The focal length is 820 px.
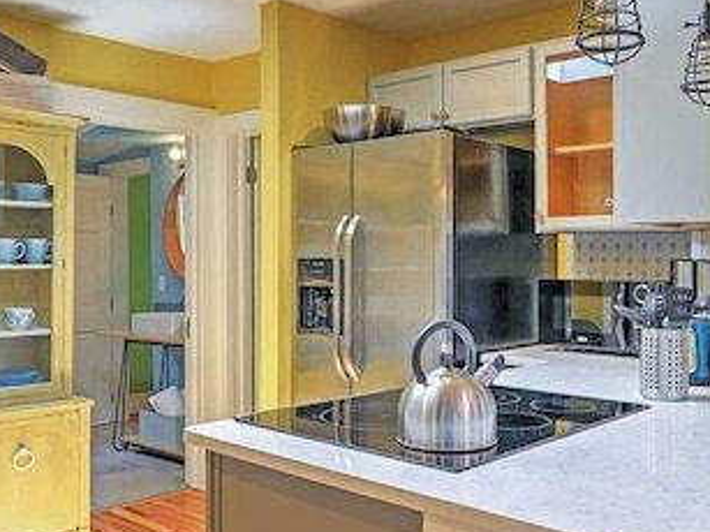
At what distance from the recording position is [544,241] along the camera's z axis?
3541 millimetres

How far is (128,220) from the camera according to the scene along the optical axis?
680 cm

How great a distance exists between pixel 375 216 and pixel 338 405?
63.0 inches

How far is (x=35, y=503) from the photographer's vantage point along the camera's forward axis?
348 cm

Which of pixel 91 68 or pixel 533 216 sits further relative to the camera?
pixel 91 68

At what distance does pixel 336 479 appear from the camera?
1296 millimetres

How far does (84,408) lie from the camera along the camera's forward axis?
12.0ft

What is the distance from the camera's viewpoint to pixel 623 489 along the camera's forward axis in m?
1.15

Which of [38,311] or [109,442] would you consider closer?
[38,311]

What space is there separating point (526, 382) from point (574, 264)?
1.37 meters

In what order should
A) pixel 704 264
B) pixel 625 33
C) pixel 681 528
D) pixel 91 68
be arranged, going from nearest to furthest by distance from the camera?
pixel 681 528 < pixel 625 33 < pixel 704 264 < pixel 91 68

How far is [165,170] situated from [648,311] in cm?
500

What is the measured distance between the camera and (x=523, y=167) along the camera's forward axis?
3.45 metres

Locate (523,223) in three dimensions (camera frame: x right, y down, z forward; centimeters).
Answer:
(72, -18, 343)

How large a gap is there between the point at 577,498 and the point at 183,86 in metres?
3.85

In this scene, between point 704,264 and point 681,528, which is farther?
point 704,264

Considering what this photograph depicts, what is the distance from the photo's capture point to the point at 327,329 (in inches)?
138

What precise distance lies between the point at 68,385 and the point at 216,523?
2.29 m

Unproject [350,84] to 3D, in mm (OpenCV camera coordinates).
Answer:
(-13, -842, 3889)

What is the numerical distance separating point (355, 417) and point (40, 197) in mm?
2469

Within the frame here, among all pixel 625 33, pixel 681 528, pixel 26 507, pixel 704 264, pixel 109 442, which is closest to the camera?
pixel 681 528

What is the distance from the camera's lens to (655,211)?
2307mm

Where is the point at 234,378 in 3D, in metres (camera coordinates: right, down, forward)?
(-0.64, 0.61, 4.46)
